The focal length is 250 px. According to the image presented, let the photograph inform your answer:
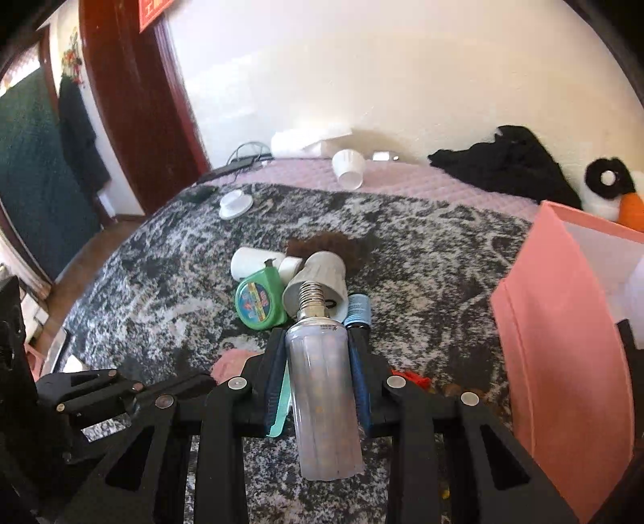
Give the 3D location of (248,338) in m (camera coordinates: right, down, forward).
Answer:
(-0.067, 0.063, 0.237)

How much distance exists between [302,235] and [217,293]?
13.5cm

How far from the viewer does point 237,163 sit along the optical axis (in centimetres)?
59.8

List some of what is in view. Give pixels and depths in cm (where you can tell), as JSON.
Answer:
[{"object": "frosted LED corn bulb", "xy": [322, 387], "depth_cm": 9.3}, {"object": "pink box", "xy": [564, 343]}, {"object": "blue-labelled small bottle", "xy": [357, 308], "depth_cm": 22.1}]

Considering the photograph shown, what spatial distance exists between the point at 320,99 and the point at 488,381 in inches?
24.81

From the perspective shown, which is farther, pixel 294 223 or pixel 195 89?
pixel 195 89

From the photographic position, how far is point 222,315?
10.22 inches

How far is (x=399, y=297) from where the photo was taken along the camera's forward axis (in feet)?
0.791

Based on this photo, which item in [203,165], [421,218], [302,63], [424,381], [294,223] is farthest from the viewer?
[203,165]

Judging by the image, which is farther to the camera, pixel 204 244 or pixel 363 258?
pixel 204 244

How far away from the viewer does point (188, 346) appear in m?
0.236

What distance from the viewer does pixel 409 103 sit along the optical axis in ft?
1.358

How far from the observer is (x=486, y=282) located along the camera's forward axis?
22.5cm

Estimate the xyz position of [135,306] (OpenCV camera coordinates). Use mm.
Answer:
(-263, 46, 288)

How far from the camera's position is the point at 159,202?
50.28 inches

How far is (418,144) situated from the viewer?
18.58 inches

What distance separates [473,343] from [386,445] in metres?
0.119

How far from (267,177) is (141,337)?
38.6cm
